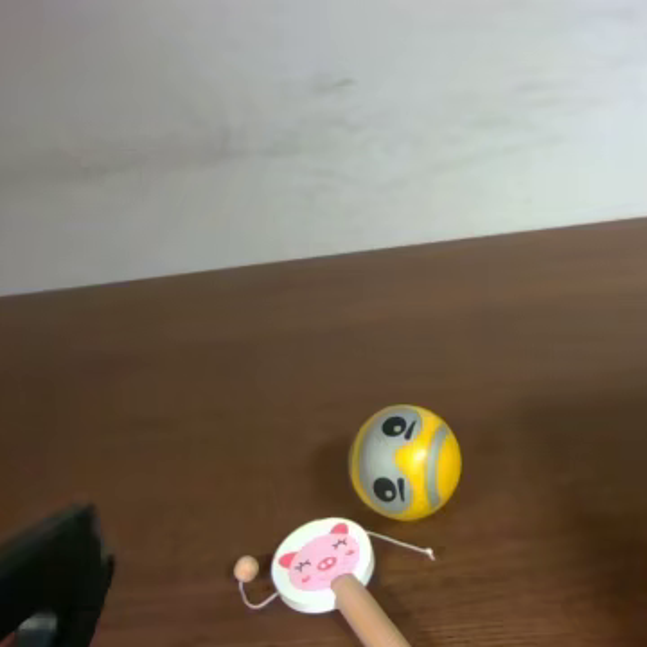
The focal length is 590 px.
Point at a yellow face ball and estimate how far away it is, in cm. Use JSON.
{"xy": [407, 448], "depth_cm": 28.2}
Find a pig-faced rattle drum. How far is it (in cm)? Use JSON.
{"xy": [322, 563], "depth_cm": 28.1}
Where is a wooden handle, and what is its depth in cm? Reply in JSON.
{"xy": [358, 610], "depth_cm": 25.6}
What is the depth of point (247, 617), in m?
0.273
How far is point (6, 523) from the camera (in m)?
0.344
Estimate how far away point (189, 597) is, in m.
0.286
